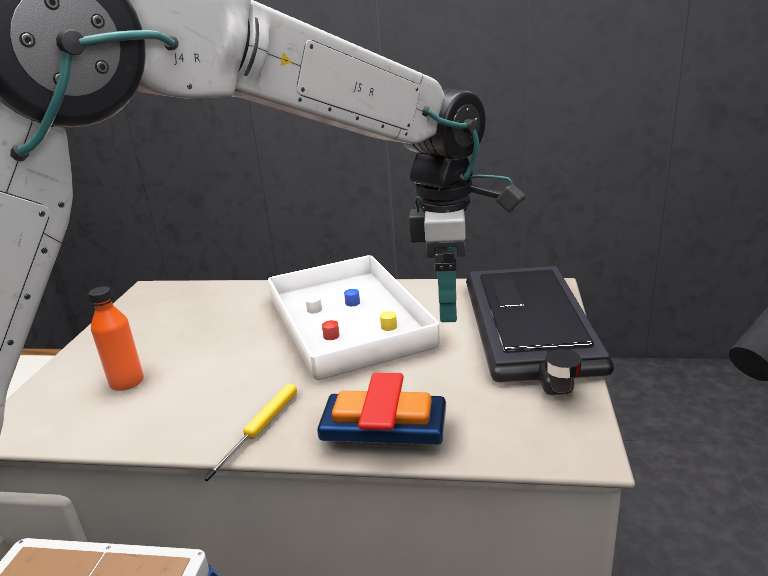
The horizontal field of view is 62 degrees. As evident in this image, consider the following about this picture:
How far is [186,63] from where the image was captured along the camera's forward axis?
19.40 inches

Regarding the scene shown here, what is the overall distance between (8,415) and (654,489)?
1679 mm

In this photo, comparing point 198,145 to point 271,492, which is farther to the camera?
point 198,145

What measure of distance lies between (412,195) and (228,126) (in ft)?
2.339

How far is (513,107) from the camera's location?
2.131m

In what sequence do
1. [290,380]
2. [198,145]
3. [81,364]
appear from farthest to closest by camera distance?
[198,145], [81,364], [290,380]

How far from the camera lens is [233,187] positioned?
240.6 cm

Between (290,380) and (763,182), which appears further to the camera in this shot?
(763,182)

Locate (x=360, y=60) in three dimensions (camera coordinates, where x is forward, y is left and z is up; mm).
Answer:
(609, 23, 219)

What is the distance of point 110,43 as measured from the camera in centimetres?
43.5

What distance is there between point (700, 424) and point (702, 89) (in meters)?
1.091

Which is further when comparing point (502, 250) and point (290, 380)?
point (502, 250)

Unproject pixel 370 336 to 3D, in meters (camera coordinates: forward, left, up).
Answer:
(1.196, 0.025, -0.091)

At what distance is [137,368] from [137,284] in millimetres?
455

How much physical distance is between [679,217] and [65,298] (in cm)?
248.9

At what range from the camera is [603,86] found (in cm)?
206.2

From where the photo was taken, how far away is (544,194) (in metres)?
2.248

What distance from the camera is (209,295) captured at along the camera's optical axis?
142.1 centimetres

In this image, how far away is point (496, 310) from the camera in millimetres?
1159

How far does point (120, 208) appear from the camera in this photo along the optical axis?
8.250 ft

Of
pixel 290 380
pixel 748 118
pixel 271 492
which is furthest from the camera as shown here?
pixel 748 118

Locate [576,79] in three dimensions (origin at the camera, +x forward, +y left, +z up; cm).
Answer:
(206.5, -62.6, 67.9)

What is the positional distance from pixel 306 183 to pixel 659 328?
4.738 ft
